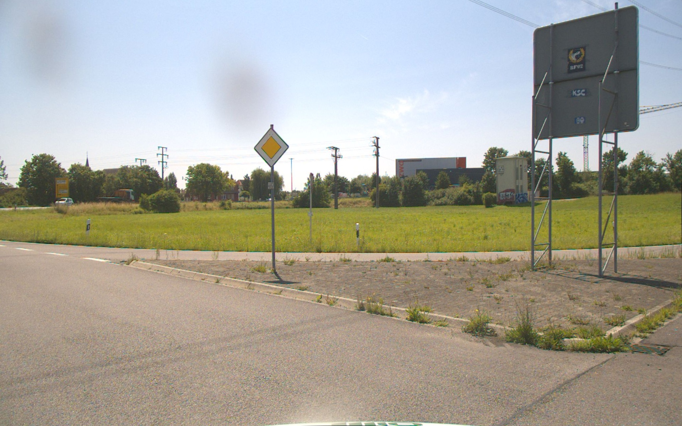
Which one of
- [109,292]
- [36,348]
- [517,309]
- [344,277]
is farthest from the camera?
[344,277]

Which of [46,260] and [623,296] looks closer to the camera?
[623,296]

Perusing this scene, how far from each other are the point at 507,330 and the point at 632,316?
1.96 metres

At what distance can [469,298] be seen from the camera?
8908mm

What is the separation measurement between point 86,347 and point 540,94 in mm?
11232

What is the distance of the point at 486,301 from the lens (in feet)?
28.4

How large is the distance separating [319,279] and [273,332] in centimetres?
416

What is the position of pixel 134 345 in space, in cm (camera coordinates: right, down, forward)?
(-240, 146, 647)

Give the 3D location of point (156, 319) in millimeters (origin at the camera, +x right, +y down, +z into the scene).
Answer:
(-2596, 1431, 7850)

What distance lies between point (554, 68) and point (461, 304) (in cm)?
726

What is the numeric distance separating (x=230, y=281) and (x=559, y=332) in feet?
22.2

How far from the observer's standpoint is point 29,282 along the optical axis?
1156cm

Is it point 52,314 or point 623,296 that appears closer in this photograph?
point 52,314

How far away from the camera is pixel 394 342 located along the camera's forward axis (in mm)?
6608

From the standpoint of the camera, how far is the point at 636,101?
480 inches

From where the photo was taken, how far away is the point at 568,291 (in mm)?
9330

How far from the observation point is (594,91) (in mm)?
12774

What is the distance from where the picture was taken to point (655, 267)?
13090 millimetres

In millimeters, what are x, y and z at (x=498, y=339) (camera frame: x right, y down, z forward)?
(1798, 1468, 6780)

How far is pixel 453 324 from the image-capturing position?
7.60 metres

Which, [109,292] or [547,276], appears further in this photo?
[547,276]

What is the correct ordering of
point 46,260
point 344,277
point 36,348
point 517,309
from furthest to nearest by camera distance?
1. point 46,260
2. point 344,277
3. point 517,309
4. point 36,348

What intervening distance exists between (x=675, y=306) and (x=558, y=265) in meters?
4.92
